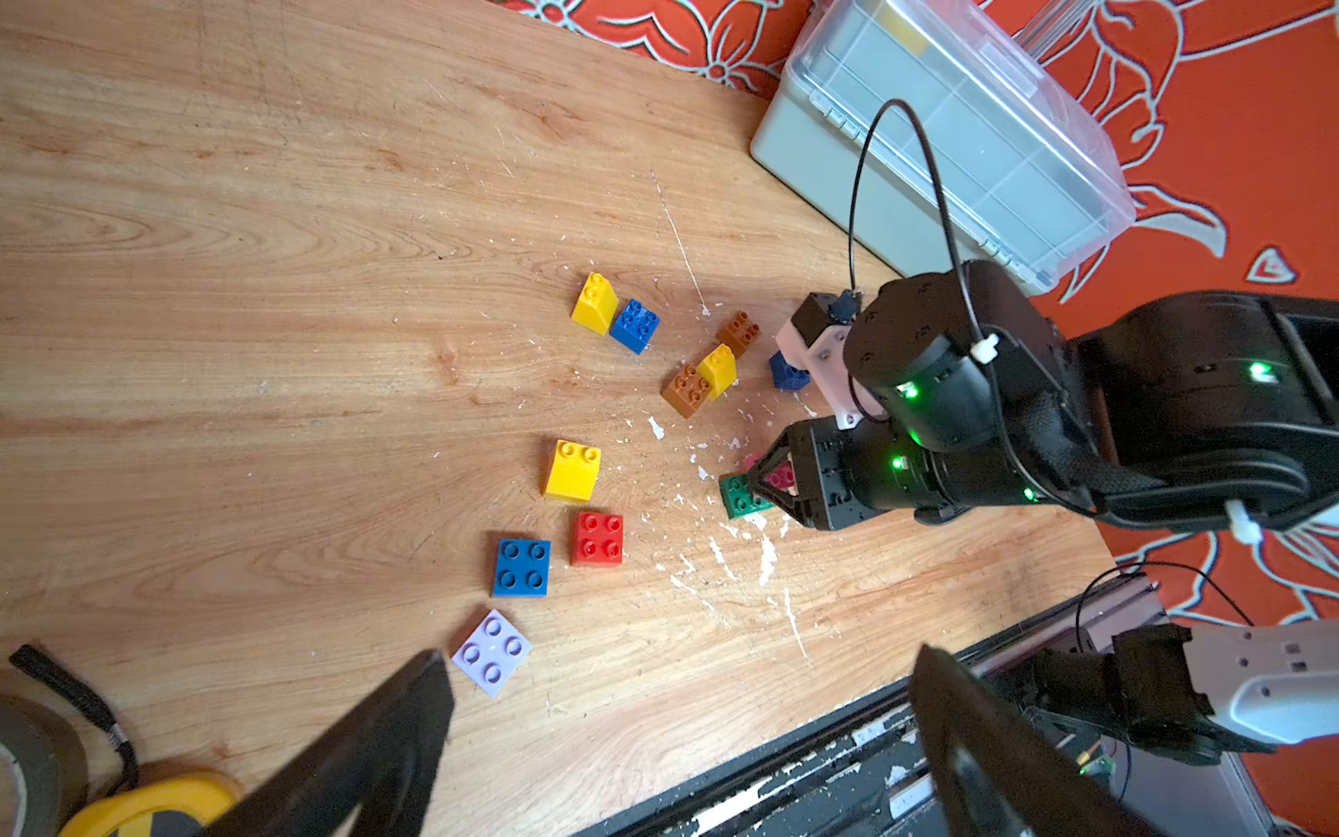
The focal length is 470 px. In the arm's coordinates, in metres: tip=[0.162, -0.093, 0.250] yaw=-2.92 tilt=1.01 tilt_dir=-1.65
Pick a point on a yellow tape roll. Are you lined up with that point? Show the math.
Yellow tape roll: at (144, 803)
Going straight down, the gripper lands at: (516, 666)
Gap right in the image ≈ -0.143 m
Gap up in the image ≈ -0.047 m
Image right, in the arm's axes = (cos(yaw), sin(yaw)) = (cos(-2.92), sin(-2.92)) = (-0.976, -0.220)
Image up, in the arm's axes = (-sin(yaw), cos(yaw)) = (0.220, -0.976)
Move = gap right * image right + gap up * image up = -0.143 * (-0.976, -0.220) + (-0.047) * (0.220, -0.976) = (0.129, 0.077) m
Target = tip + move = (0.162, -0.093) + (0.129, 0.077) = (0.291, -0.016) m
Distance to move = sqrt(0.129^2 + 0.077^2) = 0.150 m
Lined up (within 0.02 m)? 0.150 >= 0.02, so no
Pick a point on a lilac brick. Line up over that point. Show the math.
Lilac brick: at (492, 653)
Going straight down, the gripper lands at: (516, 666)
Gap right in the image ≈ -0.014 m
Gap up in the image ≈ 0.007 m
Image right, in the arm's axes = (cos(yaw), sin(yaw)) = (cos(-2.92), sin(-2.92)) = (-0.976, -0.220)
Image up, in the arm's axes = (-sin(yaw), cos(yaw)) = (0.220, -0.976)
Move = gap right * image right + gap up * image up = -0.014 * (-0.976, -0.220) + 0.007 * (0.220, -0.976) = (0.015, -0.004) m
Target = tip + move = (0.162, -0.093) + (0.015, -0.004) = (0.177, -0.097) m
Distance to move = sqrt(0.015^2 + (-0.004)^2) = 0.016 m
Lined up before the move (within 0.02 m)? 0.016 < 0.02, so yes
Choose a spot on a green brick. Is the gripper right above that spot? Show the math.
Green brick: at (736, 499)
Going straight down, the gripper lands at: (516, 666)
Gap right in the image ≈ 0.163 m
Gap up in the image ≈ 0.117 m
Image right, in the arm's axes = (cos(yaw), sin(yaw)) = (cos(-2.92), sin(-2.92)) = (-0.976, -0.220)
Image up, in the arm's axes = (-sin(yaw), cos(yaw)) = (0.220, -0.976)
Move = gap right * image right + gap up * image up = 0.163 * (-0.976, -0.220) + 0.117 * (0.220, -0.976) = (-0.133, -0.150) m
Target = tip + move = (0.162, -0.093) + (-0.133, -0.150) = (0.029, -0.243) m
Distance to move = sqrt((-0.133)^2 + (-0.150)^2) = 0.200 m
Lined up (within 0.02 m)? 0.200 >= 0.02, so no
